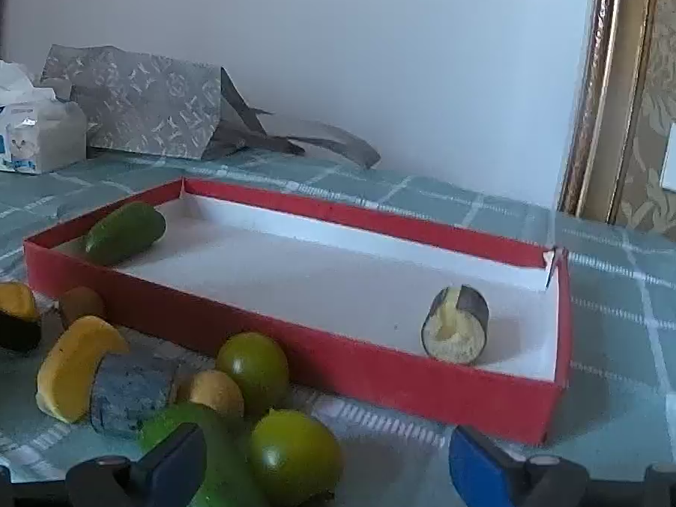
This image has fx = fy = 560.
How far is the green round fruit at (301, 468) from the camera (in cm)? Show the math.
True size ≈ 3.7 cm
Opposite edges: (275, 409), (316, 501)
Size in the image = √((316 − 275)² + (501 − 409)²) = 101 px
Depth = focal length × true size ÷ size in the image = 560 × 3.7 ÷ 101 = 20.5 cm
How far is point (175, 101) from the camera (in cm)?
63.3
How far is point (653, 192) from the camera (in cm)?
65.8
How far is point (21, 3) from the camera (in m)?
1.03
